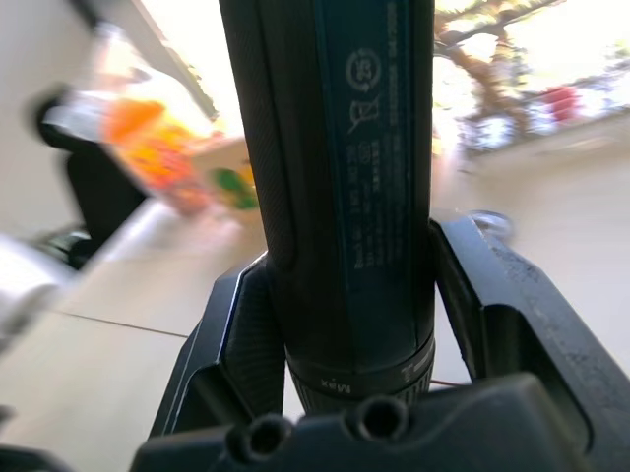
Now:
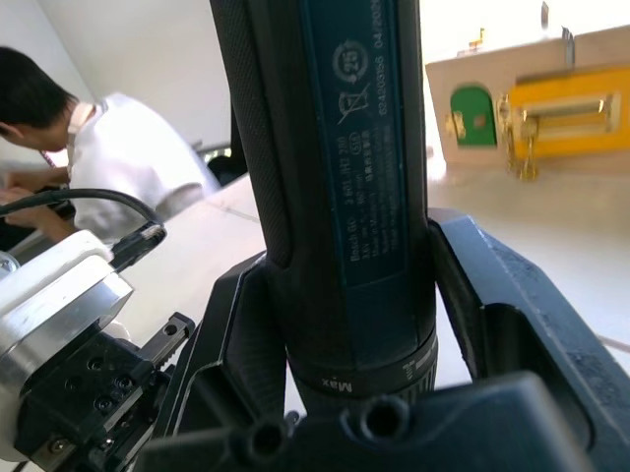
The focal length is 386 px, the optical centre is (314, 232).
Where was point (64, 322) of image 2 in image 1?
out of view
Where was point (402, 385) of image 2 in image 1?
on the gripper
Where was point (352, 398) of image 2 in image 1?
on the gripper
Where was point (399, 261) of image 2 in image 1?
on the gripper
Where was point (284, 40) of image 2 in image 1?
on the gripper
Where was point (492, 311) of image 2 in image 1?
on the gripper
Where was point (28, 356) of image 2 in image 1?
out of view
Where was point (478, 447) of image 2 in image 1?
on the gripper
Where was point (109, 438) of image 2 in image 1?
out of view
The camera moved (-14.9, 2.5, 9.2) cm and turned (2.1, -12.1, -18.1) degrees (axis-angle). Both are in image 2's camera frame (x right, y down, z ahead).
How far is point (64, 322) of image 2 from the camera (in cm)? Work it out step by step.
Same point in image 1: out of view, so can't triangulate
Depth by eye ≈ 11.3 cm
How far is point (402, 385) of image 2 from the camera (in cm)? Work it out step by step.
Same point in image 1: it moves with the camera, so can't triangulate
Depth by eye ≈ 8.1 cm
